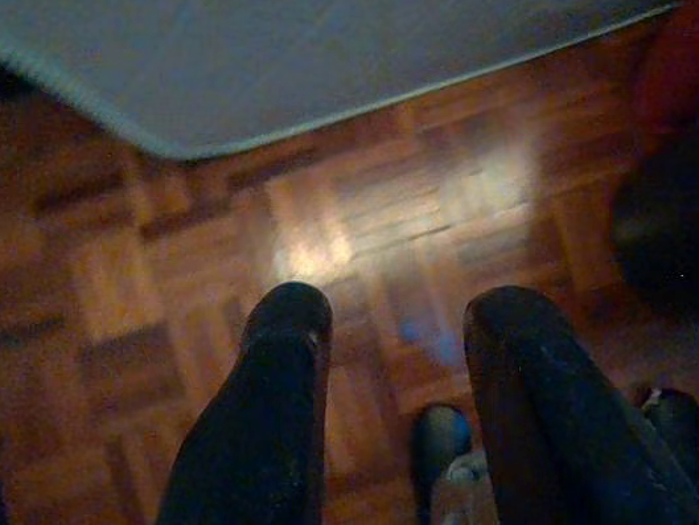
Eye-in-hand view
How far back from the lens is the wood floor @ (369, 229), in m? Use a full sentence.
The camera is separated from the wood floor @ (369, 229) by 0.65 metres.

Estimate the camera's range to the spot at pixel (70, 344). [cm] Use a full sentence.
Along the camera's viewing axis, the spot at pixel (70, 344) is 67 centimetres out.

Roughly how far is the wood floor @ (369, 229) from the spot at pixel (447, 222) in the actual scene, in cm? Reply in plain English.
Straight-line distance, the wood floor @ (369, 229) to the spot at pixel (447, 222): 9 centimetres.

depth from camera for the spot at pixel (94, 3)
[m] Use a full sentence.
The range from the camera to the spot at pixel (94, 3) is 0.30 metres.

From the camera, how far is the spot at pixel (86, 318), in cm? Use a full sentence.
The distance between the lens and the spot at pixel (86, 318) is 67 centimetres.

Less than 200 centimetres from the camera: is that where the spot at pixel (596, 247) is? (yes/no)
Yes

